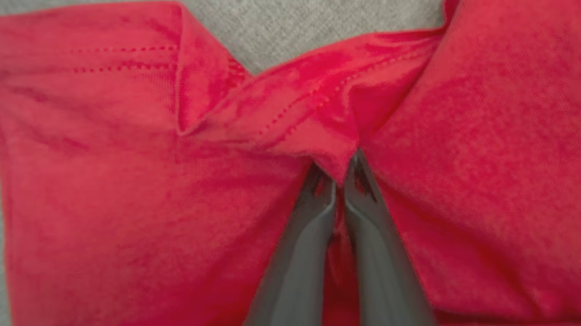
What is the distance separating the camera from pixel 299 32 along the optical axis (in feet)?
0.285

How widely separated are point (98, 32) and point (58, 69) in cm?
1.6

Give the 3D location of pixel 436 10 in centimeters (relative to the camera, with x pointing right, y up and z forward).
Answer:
(4.2, 4.4, 8.0)

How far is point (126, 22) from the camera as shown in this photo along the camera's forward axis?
91mm

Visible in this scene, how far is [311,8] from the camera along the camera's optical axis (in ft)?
0.279

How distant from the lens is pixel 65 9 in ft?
0.295

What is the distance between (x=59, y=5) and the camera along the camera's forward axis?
0.090 meters

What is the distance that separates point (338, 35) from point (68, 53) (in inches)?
3.14

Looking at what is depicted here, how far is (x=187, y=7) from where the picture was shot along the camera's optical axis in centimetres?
8.9

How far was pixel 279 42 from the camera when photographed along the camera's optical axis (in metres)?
0.088

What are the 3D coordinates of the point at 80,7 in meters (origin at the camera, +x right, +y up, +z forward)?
(-0.060, 0.044, 0.089)

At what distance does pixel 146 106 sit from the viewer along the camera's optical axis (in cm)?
9.4

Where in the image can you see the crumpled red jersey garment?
[523,140]
